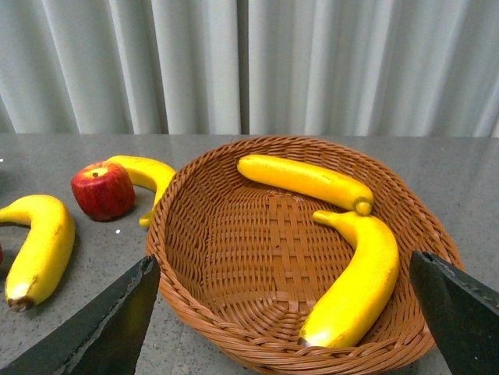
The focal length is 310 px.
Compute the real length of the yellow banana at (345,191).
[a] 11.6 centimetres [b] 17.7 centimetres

b

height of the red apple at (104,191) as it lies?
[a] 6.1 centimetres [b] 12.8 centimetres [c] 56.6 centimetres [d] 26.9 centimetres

a

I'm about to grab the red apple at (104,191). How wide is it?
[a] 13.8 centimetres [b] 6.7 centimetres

b

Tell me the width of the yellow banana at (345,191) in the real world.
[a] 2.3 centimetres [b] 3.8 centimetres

b

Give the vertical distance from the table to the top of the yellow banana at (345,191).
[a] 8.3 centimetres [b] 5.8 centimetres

b

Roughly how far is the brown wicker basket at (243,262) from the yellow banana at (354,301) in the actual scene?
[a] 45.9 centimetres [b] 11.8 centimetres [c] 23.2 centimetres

b

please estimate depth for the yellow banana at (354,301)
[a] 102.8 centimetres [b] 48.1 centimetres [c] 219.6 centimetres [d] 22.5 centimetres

d

